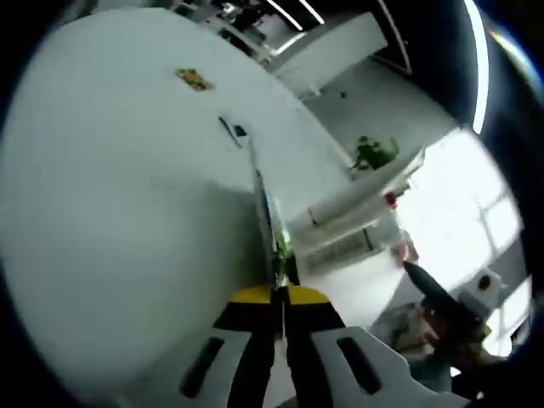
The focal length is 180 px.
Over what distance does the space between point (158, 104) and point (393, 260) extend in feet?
4.037

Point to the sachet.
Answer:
[269, 225]

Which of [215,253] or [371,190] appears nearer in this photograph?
[215,253]

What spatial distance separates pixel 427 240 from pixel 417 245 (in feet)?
0.470

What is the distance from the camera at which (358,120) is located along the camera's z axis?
2.591 m

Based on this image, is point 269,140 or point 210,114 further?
point 269,140

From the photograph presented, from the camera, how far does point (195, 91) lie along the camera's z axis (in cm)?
21.7

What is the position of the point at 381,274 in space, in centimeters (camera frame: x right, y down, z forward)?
(35.2, 23.7, 50.0)

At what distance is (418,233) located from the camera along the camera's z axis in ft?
5.593

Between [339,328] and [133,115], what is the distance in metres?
0.228

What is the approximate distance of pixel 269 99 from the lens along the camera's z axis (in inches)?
19.21

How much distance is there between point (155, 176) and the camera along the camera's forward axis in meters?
0.121

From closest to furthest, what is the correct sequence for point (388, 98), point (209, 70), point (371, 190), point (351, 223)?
point (371, 190) → point (351, 223) → point (209, 70) → point (388, 98)

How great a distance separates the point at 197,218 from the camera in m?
0.135

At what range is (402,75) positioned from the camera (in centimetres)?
208.0

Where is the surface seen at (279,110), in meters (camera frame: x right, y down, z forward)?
(0.009, -0.277, 0.493)

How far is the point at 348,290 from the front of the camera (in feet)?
0.871

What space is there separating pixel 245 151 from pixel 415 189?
245.0 cm
